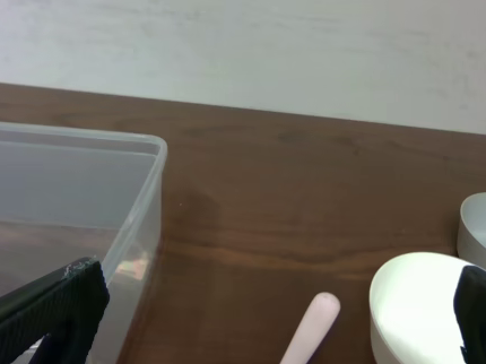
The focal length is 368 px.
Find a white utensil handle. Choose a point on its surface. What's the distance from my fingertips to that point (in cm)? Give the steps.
Where the fingertips would meet: pixel (273, 294), depth ≈ 9.5 cm
White utensil handle: pixel (311, 321), depth ≈ 27.3 cm
Ahead = object depth - fingertip depth = 27.3 - 9.5 = 17.8 cm
Right of the fingertips ≈ 2.8 cm
Down from the fingertips ≈ 8.7 cm
Distance = √(ahead² + right² + down²) = √(17.8² + 2.8² + 8.7²) = 20.0 cm
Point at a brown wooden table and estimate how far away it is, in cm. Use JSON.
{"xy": [311, 183], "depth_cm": 44.6}
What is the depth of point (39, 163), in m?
0.308
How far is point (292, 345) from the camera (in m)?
0.255
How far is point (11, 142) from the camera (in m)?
0.298
